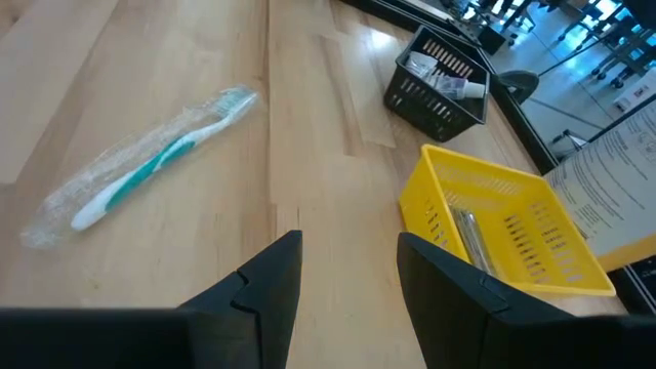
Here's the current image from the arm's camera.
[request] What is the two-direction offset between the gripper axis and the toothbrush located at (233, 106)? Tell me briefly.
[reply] Move 8.2 cm to the left and 2.4 cm up.
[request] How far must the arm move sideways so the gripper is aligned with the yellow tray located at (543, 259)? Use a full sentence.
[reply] In the left-right direction, the yellow tray located at (543, 259) is displaced from the claw by 18.4 cm to the right.
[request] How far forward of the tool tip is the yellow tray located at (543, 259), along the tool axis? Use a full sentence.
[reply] In the gripper's forward direction, the gap from the tips to the yellow tray located at (543, 259) measures 15.7 cm.
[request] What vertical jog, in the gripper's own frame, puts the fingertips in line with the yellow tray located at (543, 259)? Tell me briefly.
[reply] Shift 10.9 cm down.
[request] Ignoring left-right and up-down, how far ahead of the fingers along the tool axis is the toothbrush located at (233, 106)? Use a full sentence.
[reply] The gripper's remaining advance to be level with the toothbrush located at (233, 106) is 16.6 cm.
